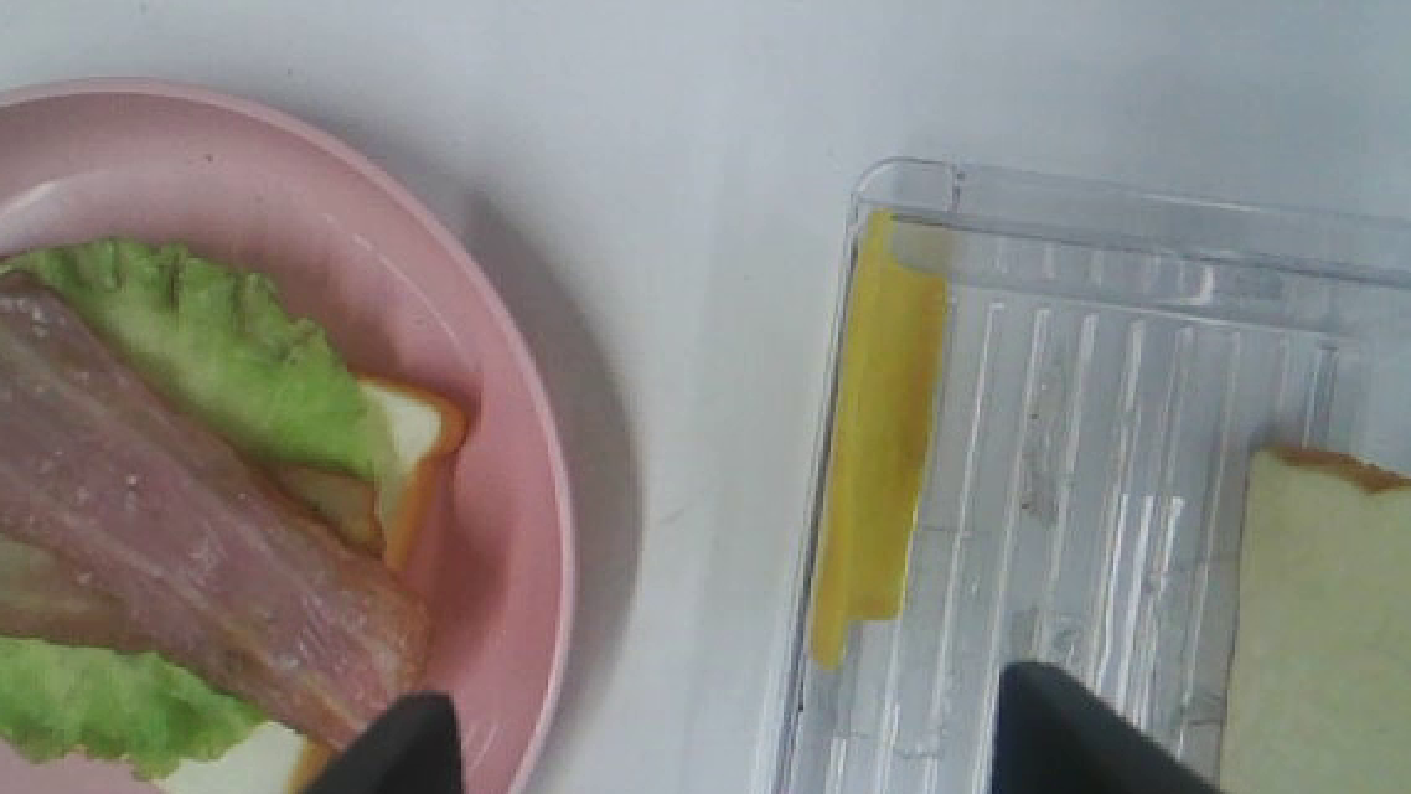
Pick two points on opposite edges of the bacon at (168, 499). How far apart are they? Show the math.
Real span ≈ 4.3 cm
Edges: (95, 590), (218, 440)
Span in the image = √((218 - 95)² + (590 - 440)²) = 194 px
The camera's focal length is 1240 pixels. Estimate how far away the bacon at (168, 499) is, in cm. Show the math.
Distance = focal length · real span / span in the image = 1240 · 4.3 / 194 = 27.5 cm
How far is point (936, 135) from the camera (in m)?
0.294
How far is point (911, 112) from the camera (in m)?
0.294
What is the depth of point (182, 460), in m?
0.271
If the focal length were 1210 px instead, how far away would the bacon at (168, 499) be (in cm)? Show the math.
Distance = focal length · real span / span in the image = 1210 · 4.3 / 194 = 26.8 cm
